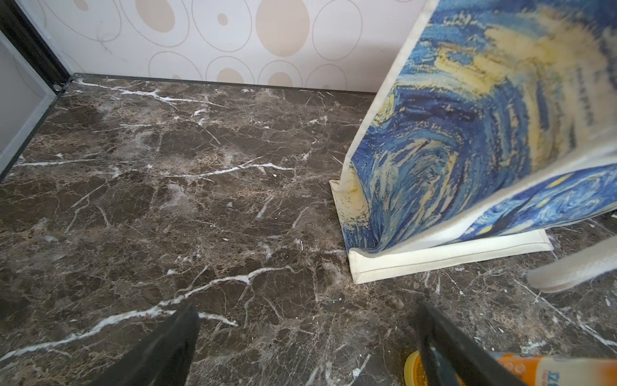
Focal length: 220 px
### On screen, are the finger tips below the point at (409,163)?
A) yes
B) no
A

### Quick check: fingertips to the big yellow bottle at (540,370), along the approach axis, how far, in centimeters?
0.7 centimeters.

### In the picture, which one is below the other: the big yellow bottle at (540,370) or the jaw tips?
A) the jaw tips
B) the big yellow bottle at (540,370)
B

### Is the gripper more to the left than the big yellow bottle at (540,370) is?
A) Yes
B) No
A

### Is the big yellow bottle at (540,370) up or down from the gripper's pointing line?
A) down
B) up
A

